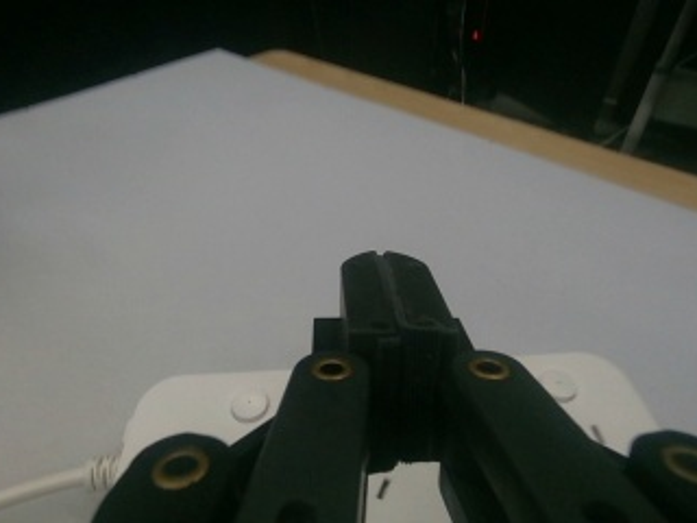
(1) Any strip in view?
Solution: yes
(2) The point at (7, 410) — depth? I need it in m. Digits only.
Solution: 0.215
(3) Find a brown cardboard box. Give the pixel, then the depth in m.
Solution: no brown cardboard box in view
